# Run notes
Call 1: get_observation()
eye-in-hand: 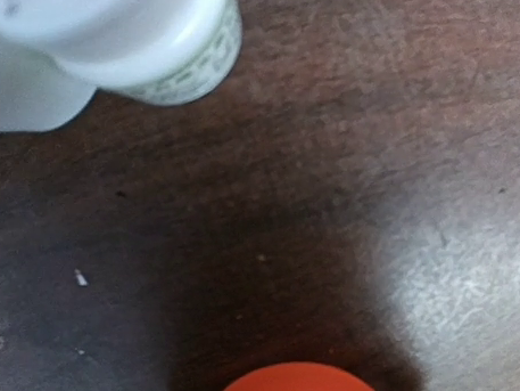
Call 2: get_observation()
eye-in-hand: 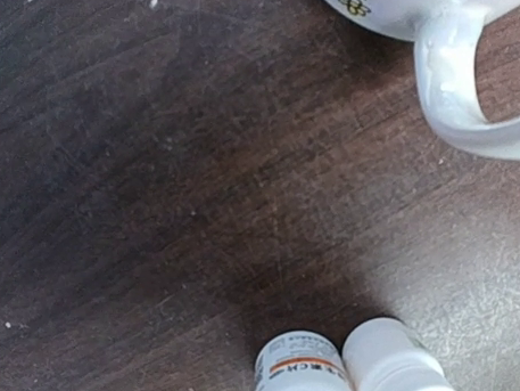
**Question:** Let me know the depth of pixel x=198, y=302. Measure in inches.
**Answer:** Maybe 5.3 inches.

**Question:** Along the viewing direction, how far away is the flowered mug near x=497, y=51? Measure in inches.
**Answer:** Roughly 5.0 inches from the viewpoint.

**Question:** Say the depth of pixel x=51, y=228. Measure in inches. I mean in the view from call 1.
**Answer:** About 3.4 inches.

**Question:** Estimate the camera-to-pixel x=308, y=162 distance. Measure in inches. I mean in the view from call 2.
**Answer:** Depth: 5.2 inches.

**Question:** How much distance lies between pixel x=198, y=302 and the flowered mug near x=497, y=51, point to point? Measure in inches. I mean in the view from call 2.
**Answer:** My estimate is 6.0 inches.

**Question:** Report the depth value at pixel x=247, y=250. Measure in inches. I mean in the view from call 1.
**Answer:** Around 3.4 inches.

